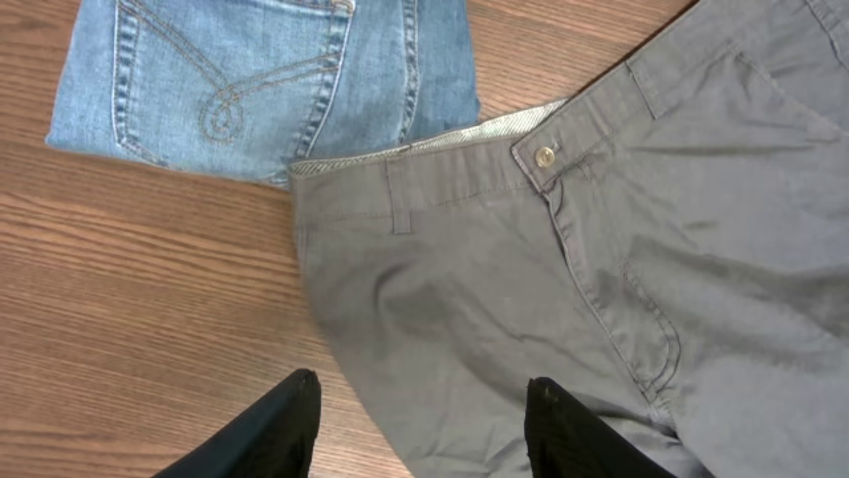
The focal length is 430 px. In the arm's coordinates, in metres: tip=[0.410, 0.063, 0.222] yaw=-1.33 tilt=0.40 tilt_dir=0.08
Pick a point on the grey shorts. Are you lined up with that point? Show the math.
Grey shorts: pixel (593, 243)
Where the gripper would land: (403, 268)
Gap right in the image: about 0.145 m
Gap up in the image: about 0.020 m
Image right, in the arm's axes = (cos(yaw), sin(yaw)) = (cos(-1.33), sin(-1.33)) = (0.238, -0.971)
Image up, in the arm's axes = (-sin(yaw), cos(yaw)) = (0.971, 0.238)
Move = gap right * image right + gap up * image up = 0.145 * (0.238, -0.971) + 0.020 * (0.971, 0.238) = (0.054, -0.136) m
New position = tip + move = (0.410, 0.063) + (0.054, -0.136) = (0.464, -0.073) m
Distance to move = sqrt(0.054^2 + (-0.136)^2) = 0.146 m
Lined up (within 0.02 m)? 0.146 >= 0.02, so no
